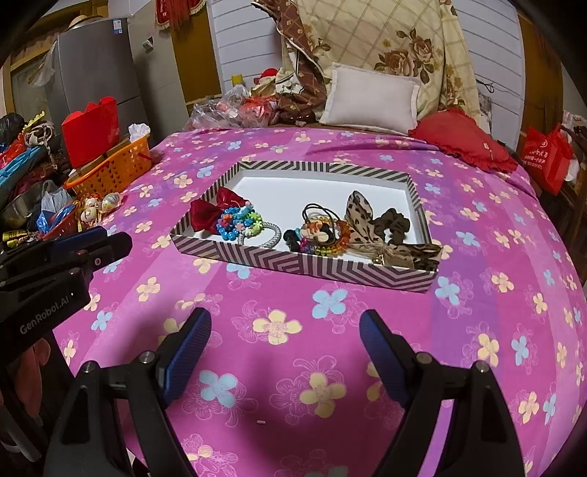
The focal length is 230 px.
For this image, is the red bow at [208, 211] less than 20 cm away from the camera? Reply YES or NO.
NO
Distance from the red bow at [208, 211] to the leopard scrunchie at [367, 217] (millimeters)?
Just about 217 mm.
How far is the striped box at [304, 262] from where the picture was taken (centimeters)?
It's 23.1 cm away.
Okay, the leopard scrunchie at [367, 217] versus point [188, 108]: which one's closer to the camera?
Should be the leopard scrunchie at [367, 217].
